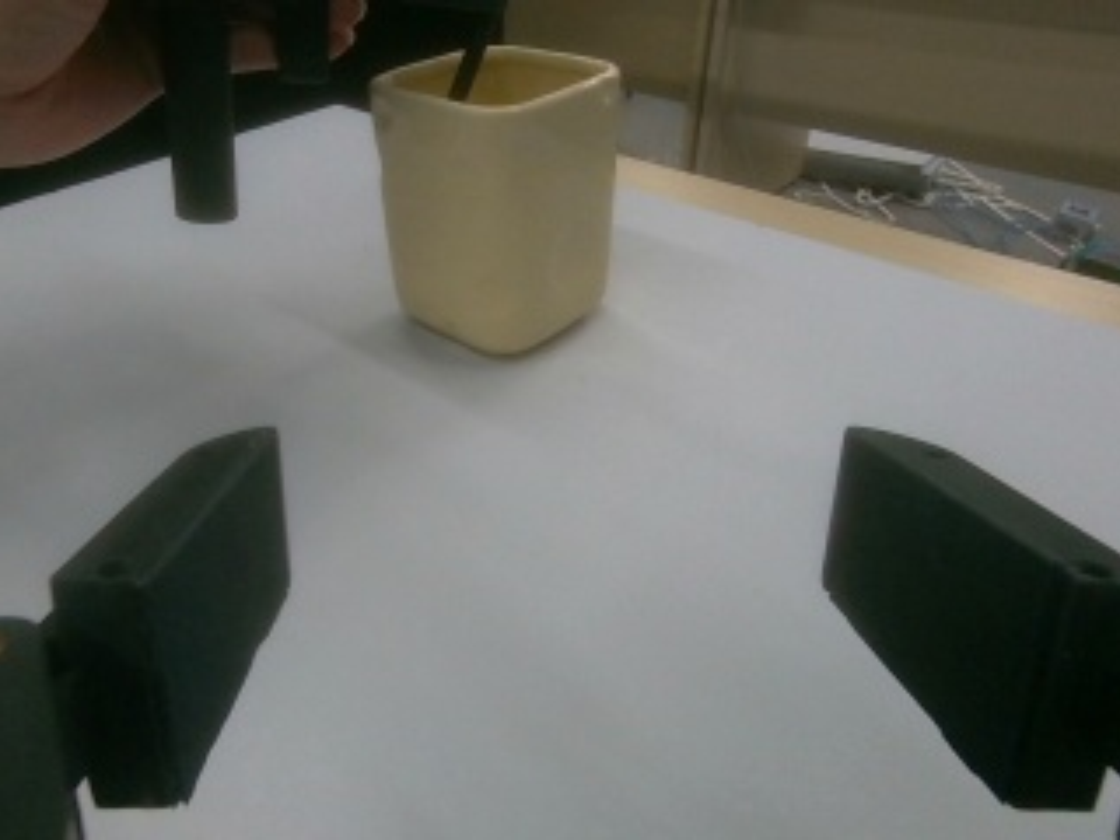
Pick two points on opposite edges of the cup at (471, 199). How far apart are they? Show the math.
Physical size ≈ 9.6 cm
Edges: (383, 199), (610, 199)
Size in pixels = 610 - 383 = 227 px
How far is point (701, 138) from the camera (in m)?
1.65
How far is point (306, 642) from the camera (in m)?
0.23
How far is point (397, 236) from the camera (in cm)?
33.3
